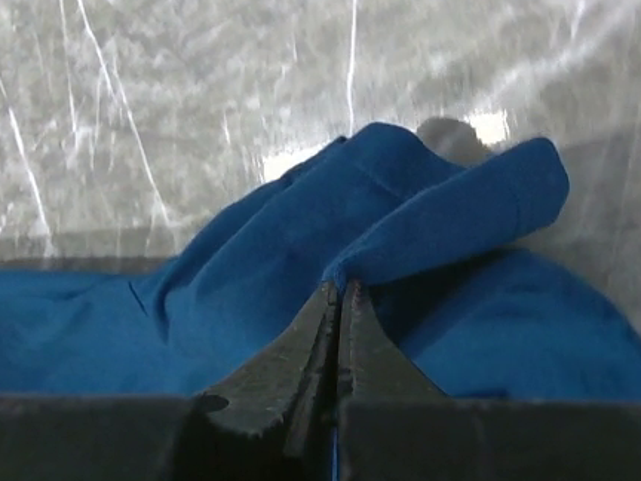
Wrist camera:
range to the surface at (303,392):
82 mm
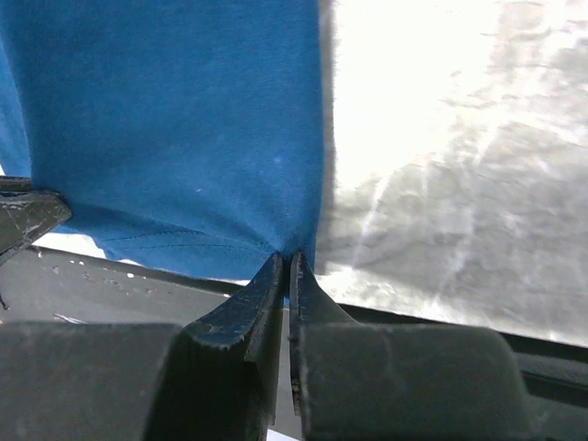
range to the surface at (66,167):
166 mm
